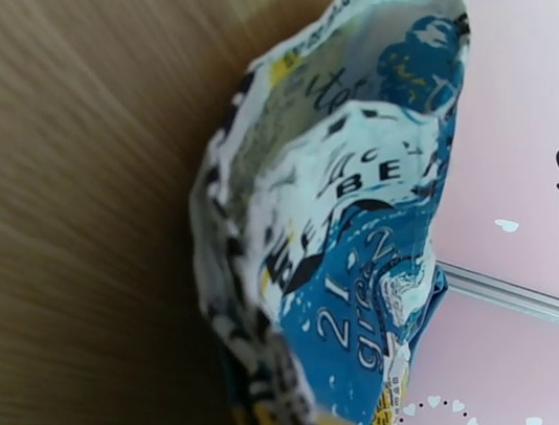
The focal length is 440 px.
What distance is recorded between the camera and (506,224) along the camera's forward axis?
0.517 metres

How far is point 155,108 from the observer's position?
0.250 ft

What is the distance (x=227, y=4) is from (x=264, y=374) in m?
0.071

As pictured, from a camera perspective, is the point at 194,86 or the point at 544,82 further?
the point at 544,82

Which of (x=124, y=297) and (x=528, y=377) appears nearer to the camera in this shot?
(x=124, y=297)

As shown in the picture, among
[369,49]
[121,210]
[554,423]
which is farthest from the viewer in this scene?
[554,423]

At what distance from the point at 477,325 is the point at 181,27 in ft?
2.559

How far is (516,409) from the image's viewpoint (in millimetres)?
633

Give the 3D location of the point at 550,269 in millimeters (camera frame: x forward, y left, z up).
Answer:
(581, -418, -88)

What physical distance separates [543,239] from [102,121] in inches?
22.85

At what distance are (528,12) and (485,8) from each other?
1.20 inches

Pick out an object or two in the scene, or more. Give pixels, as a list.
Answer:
- printed cloth (345, 231)

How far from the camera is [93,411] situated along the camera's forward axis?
80 millimetres

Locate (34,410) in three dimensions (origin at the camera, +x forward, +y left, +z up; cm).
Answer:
(6.4, 4.5, -3.6)

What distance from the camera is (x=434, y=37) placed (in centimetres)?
10.9

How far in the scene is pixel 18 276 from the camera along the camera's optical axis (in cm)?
5.8

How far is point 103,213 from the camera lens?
0.236 ft

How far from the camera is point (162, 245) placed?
9.0 centimetres
